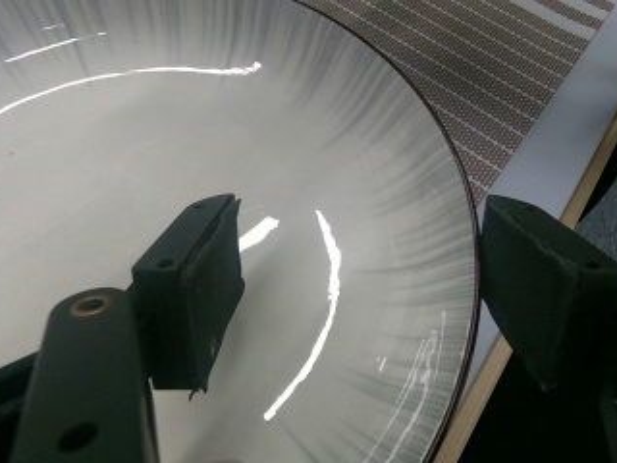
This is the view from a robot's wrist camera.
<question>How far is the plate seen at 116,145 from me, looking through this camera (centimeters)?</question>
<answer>17.7 cm</answer>
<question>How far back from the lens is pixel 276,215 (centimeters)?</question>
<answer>16.2 cm</answer>
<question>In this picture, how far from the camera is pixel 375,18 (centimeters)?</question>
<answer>21.2 cm</answer>
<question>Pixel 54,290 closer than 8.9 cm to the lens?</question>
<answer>No</answer>
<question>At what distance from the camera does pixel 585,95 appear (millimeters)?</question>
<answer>198 mm</answer>
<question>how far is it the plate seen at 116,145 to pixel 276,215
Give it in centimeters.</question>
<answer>7.5 cm</answer>
